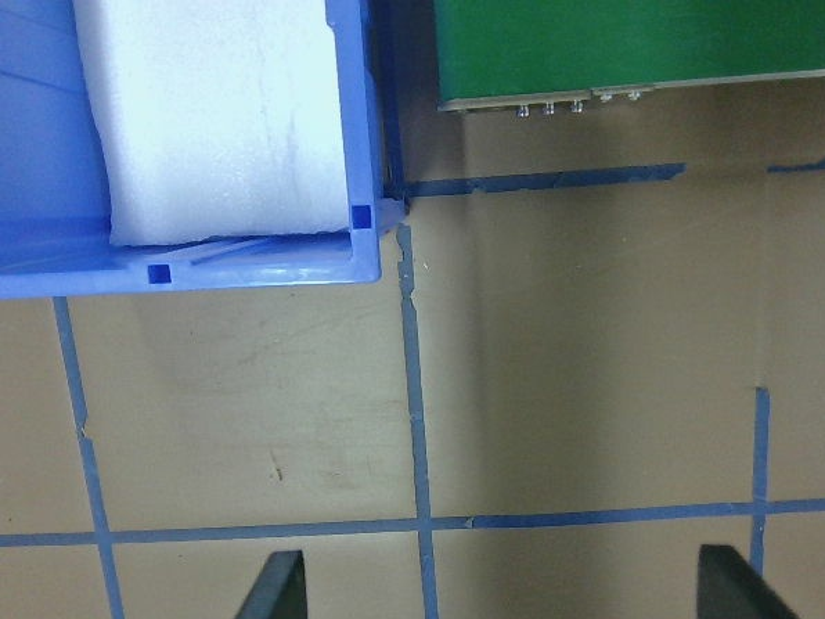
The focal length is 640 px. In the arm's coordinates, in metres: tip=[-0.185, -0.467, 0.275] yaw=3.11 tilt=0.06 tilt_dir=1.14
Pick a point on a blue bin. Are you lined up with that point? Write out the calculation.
Blue bin: at (57, 252)
Going straight down, the gripper lands at: (476, 350)
Offset right in the picture ≈ -0.233 m
Offset up in the picture ≈ 0.075 m
Picture right, in the arm's axes = (cos(yaw), sin(yaw)) = (cos(3.11), sin(3.11)) = (-1.000, 0.032)
Picture up, in the arm's axes = (-sin(yaw), cos(yaw)) = (-0.032, -1.000)
Move = offset right × picture right + offset up × picture up = -0.233 × (-1.000, 0.032) + 0.075 × (-0.032, -1.000) = (0.231, -0.082) m
Goal = tip + move = (-0.185, -0.467) + (0.231, -0.082) = (0.046, -0.549) m
Length of the move = √(0.231² + (-0.082)²) = 0.245 m
Lined up (within 0.02 m)? 0.245 ≥ 0.02, so no
